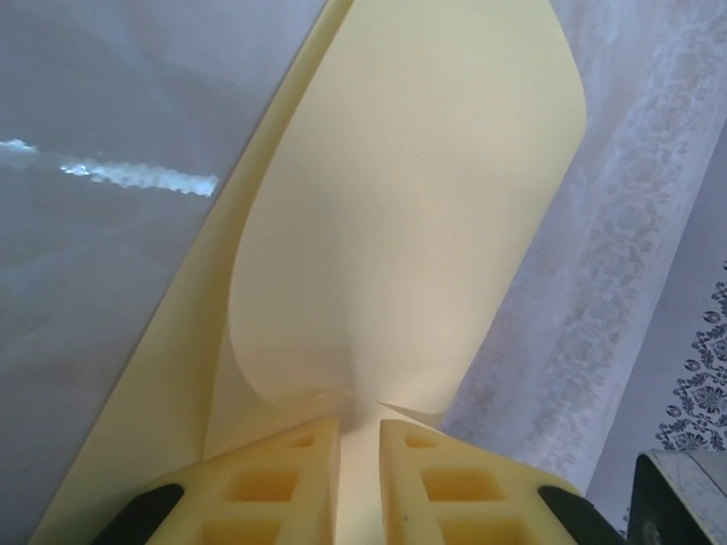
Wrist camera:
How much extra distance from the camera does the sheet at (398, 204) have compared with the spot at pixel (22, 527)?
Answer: 1.4 in.
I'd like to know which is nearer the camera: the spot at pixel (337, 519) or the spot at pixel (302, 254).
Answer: The spot at pixel (302, 254).
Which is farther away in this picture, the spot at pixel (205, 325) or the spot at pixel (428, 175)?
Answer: The spot at pixel (428, 175).
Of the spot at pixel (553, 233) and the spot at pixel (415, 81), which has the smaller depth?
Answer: The spot at pixel (415, 81).
